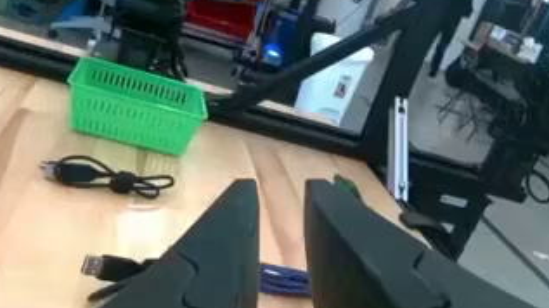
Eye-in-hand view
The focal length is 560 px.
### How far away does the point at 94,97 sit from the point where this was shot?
About 21.9 inches

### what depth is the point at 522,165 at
About 35.6 inches

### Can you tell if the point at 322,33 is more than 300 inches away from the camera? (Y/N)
N

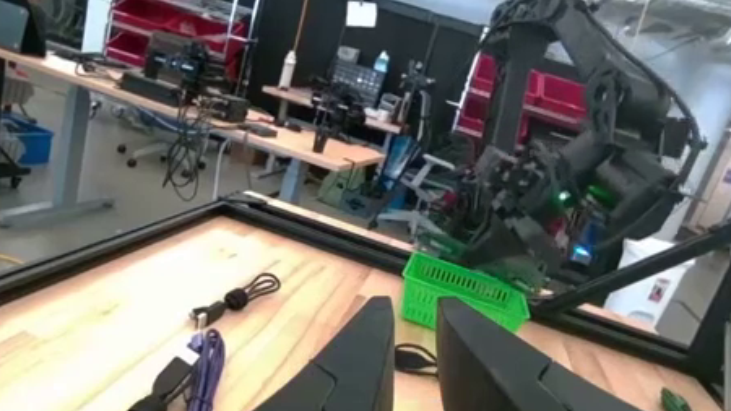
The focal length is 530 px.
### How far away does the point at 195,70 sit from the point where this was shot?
About 87.9 inches

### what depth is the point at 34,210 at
About 100.2 inches

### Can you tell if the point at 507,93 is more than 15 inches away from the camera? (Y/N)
Y

